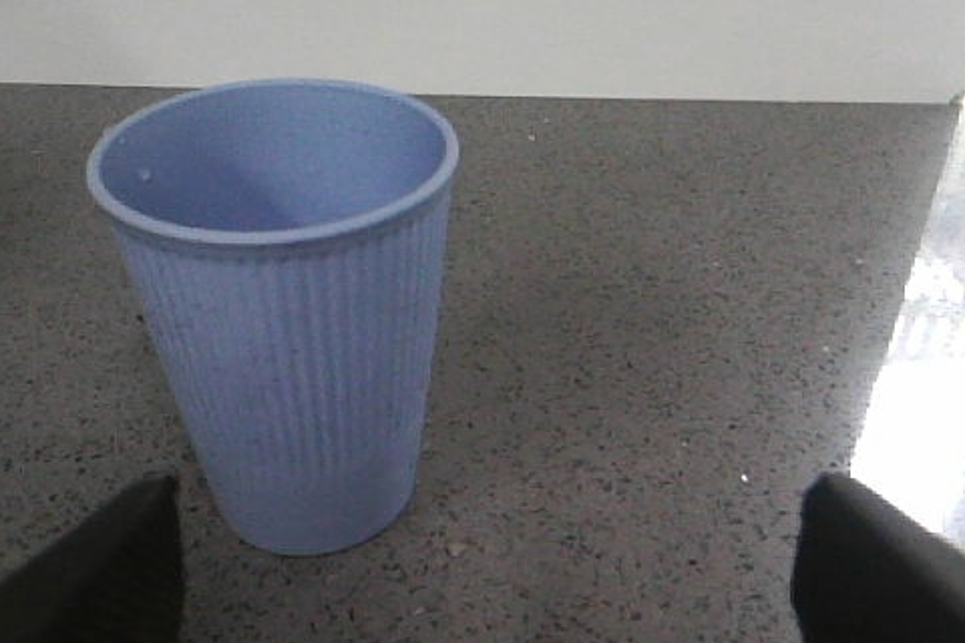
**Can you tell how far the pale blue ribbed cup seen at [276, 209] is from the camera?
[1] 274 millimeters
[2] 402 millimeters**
1

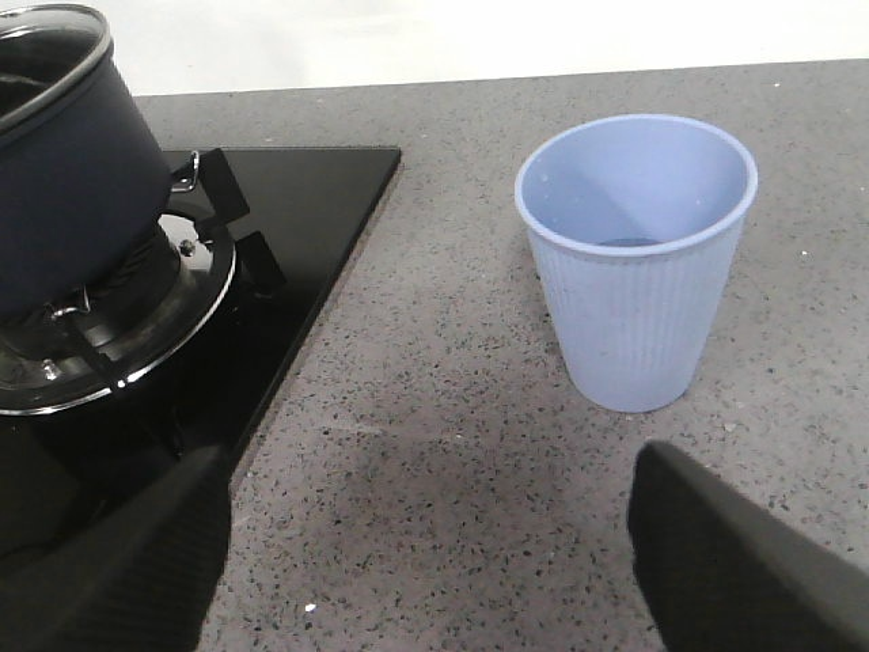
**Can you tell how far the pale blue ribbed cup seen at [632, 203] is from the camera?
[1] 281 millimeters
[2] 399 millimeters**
1

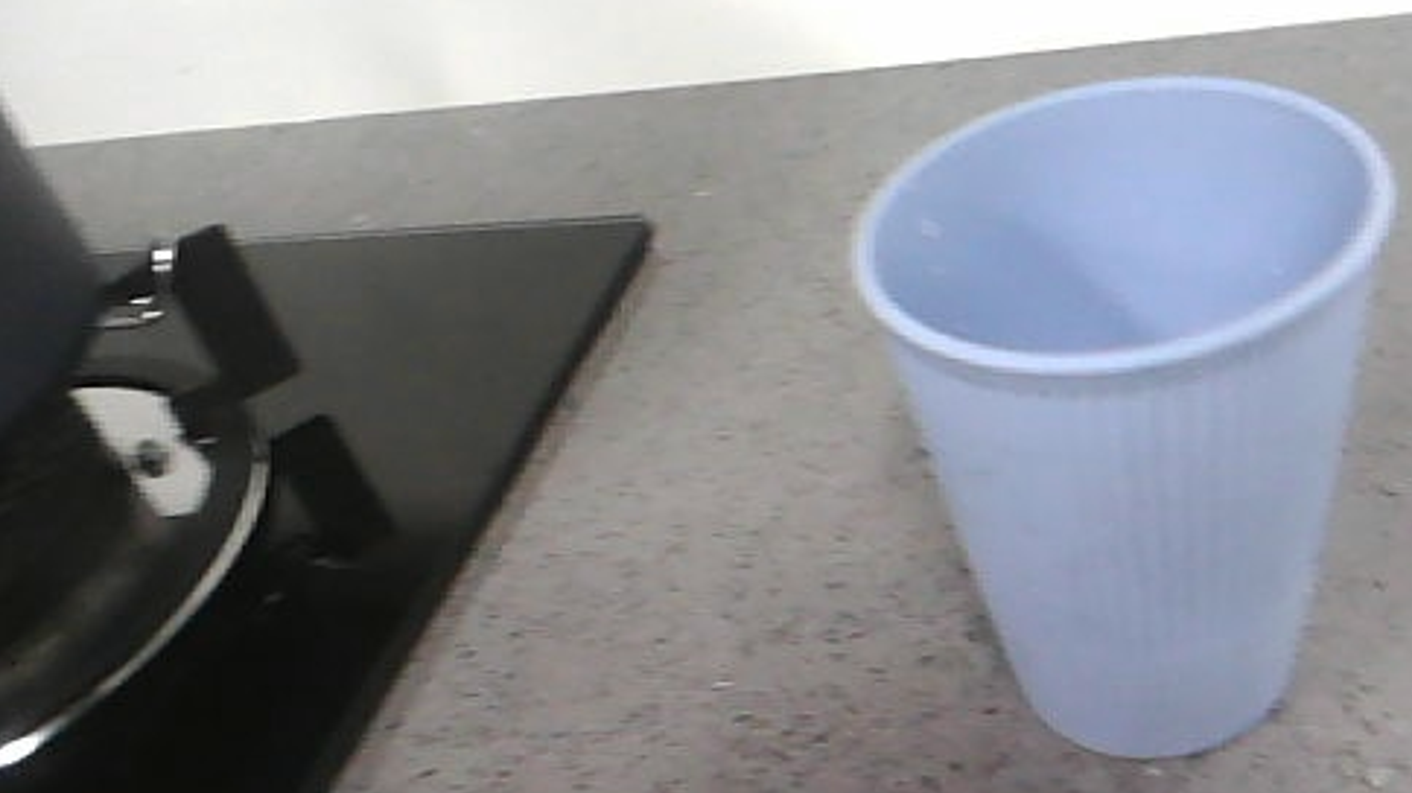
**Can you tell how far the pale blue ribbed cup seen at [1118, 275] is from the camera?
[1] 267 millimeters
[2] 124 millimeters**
1

